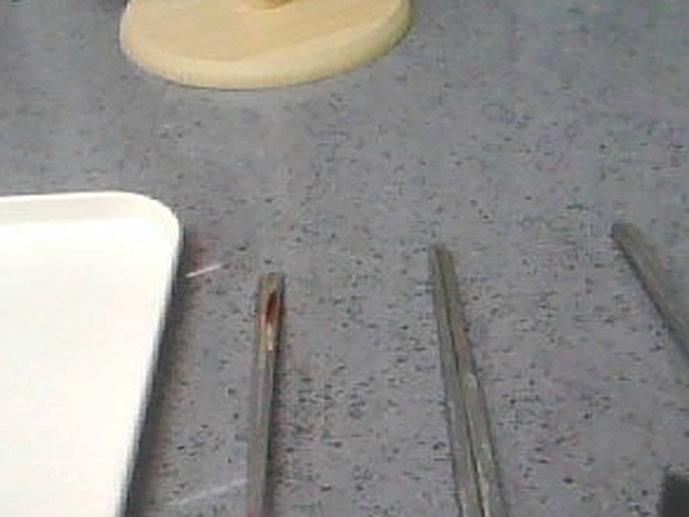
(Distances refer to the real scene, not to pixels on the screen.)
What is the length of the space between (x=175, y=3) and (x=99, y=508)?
0.331 m

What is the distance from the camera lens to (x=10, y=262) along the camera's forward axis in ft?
1.426

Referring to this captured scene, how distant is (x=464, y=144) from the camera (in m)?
0.485

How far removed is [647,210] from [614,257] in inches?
1.29

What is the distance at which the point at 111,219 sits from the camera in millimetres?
446

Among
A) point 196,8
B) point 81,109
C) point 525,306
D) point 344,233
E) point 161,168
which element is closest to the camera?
point 525,306

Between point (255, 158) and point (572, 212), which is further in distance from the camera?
point (255, 158)

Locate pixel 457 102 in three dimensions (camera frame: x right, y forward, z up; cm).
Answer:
(5.0, 51.6, 6.9)

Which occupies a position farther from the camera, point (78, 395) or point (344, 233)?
point (344, 233)

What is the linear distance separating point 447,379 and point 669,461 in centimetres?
7.0

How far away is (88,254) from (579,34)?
0.266 metres

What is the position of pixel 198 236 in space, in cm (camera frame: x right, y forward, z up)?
(-5.6, 44.4, 0.9)

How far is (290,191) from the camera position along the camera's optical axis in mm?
466

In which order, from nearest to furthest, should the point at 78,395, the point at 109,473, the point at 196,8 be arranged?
1. the point at 109,473
2. the point at 78,395
3. the point at 196,8

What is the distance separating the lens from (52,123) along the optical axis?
524 millimetres

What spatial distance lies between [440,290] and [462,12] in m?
0.234

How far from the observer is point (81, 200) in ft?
1.461

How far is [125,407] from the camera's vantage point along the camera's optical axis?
365mm

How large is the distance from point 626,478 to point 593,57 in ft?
0.865

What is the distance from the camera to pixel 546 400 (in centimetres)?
35.8

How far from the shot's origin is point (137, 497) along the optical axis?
13.27 inches

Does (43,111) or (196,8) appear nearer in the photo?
(43,111)

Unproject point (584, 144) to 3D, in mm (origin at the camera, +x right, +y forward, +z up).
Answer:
(98, 479, 47)
